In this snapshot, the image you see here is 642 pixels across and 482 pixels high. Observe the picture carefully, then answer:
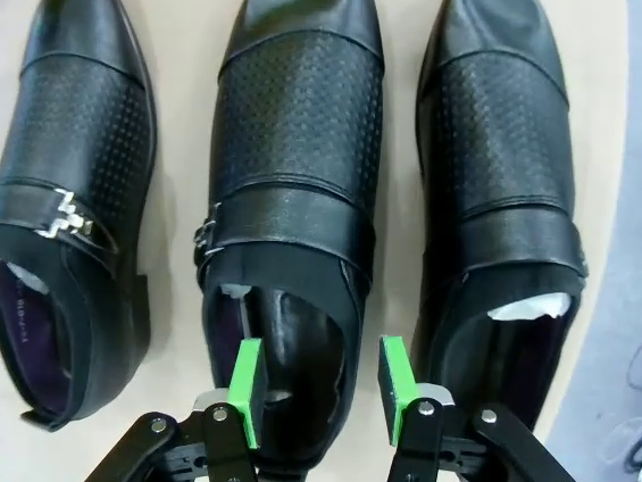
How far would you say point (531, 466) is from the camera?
74mm

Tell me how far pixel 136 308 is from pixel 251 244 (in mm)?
129

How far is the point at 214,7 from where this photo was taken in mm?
203

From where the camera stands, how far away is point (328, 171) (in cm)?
15.5

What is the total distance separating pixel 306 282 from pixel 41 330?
17.3cm

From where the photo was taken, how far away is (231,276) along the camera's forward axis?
141 millimetres

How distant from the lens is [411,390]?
10.8 centimetres

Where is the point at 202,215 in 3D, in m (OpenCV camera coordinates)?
(-0.070, -0.015, 0.237)

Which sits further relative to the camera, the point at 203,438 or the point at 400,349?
the point at 400,349

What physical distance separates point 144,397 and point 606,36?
1.333ft

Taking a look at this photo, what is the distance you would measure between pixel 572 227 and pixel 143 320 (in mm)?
241

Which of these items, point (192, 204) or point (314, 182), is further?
point (192, 204)

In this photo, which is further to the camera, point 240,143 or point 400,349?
point 240,143

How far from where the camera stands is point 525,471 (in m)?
0.073

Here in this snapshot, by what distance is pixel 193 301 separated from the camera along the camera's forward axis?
0.253 meters

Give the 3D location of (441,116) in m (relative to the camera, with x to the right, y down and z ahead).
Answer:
(0.056, -0.057, 0.179)

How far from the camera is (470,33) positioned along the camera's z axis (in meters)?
0.168

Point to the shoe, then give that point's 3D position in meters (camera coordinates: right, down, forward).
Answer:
[294,134], at (-0.010, -0.042, 0.158)
